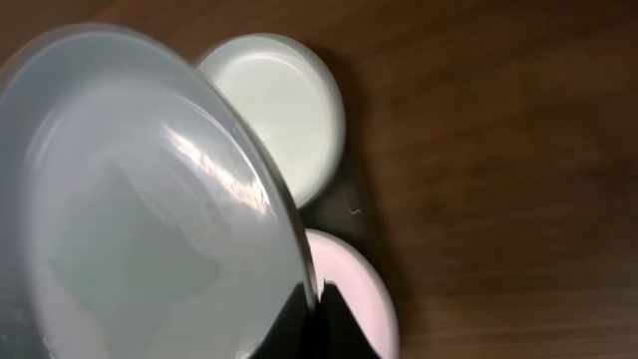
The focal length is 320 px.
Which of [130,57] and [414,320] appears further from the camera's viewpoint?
[414,320]

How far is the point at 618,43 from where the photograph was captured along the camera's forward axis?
9.88 inches

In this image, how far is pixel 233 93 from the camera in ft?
1.155

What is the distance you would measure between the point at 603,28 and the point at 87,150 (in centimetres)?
36.2

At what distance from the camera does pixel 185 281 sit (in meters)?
0.127

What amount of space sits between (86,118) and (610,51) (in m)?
0.356

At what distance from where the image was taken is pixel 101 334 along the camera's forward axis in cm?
14.5

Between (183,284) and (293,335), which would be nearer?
(293,335)

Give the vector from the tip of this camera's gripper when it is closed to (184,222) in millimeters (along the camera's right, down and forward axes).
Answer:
(-50, -18, 28)

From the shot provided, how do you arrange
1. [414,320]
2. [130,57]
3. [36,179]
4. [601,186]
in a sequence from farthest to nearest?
[414,320], [601,186], [36,179], [130,57]

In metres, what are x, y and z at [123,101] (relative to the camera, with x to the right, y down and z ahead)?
(-0.075, -0.030, 0.125)

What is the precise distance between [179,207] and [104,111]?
51 mm

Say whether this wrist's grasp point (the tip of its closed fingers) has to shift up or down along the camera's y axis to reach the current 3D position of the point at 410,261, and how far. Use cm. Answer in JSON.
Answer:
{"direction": "down", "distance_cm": 4.3}

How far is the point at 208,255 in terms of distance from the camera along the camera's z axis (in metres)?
0.121

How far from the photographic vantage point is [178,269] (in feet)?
0.419

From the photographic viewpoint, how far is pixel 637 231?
0.792 feet

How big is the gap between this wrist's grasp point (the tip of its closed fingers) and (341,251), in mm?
211

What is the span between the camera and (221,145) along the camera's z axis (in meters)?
0.110

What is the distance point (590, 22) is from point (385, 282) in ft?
0.910

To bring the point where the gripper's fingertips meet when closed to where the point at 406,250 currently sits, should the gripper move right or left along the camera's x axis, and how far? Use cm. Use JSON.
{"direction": "right", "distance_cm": 8.4}

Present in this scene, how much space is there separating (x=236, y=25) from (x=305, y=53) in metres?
0.129

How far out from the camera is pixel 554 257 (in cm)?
25.9

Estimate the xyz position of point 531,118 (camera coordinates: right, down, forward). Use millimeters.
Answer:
(181, -51, 270)

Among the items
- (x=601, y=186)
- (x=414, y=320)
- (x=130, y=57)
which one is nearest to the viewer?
(x=130, y=57)

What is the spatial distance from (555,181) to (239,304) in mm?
269

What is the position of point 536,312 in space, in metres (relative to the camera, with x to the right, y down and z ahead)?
(0.181, 0.110, 0.262)

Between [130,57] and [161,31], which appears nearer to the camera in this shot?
[130,57]
